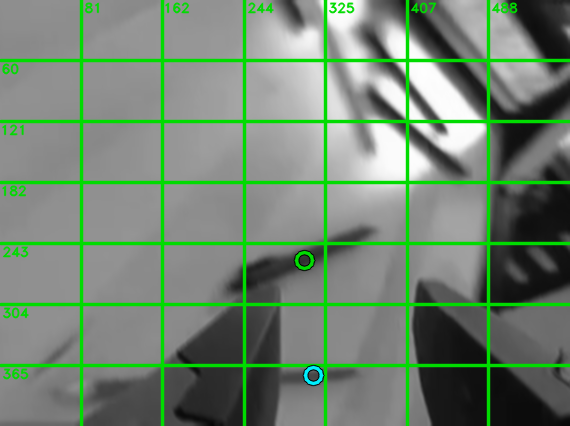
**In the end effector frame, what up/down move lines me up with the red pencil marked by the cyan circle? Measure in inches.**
Down 5.2 inches

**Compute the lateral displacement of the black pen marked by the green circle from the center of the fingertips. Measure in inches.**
Left 0.1 inches

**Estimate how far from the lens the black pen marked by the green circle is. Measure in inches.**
13.6 inches

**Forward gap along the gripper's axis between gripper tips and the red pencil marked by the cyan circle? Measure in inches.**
6.6 inches

